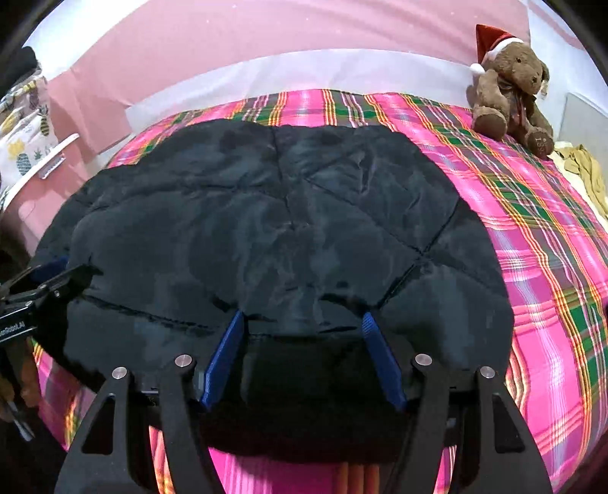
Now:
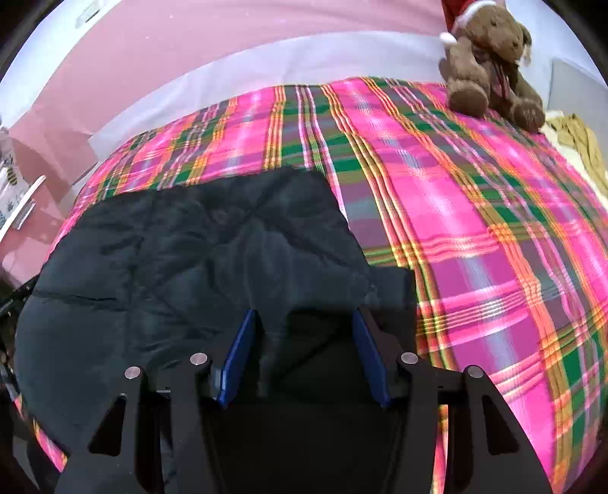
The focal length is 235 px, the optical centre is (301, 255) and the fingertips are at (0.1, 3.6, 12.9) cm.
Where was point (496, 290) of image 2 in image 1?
[517, 253]
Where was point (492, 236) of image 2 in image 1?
[511, 220]
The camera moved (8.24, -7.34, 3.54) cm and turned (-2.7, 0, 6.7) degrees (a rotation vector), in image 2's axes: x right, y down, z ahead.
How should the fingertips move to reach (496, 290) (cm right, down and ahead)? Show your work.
Same point in image 1: (517, 253)
Lens distortion: too large to triangulate
Estimated depth ~ 15.6 cm
Right of the camera ~ 17.6 cm
Down from the camera ~ 3.2 cm
From the fingertips = (right, down, depth) - fingertips = (17.6, 3.2, 15.6) - (0.1, 3.6, 12.9) = (17.5, -0.4, 2.7) cm
Would closing now pinch that exact spot? no
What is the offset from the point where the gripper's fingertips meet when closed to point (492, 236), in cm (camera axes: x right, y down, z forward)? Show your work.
Same point in image 1: (511, 220)
Lens distortion: too large to triangulate
Estimated depth ~ 18.9 cm
Right of the camera ~ 20.4 cm
Down from the camera ~ -2.0 cm
From the fingertips = (right, down, depth) - fingertips = (20.4, -2.0, 18.9) - (0.1, 3.6, 12.9) = (20.3, -5.6, 6.0) cm
Would closing now pinch that exact spot? no
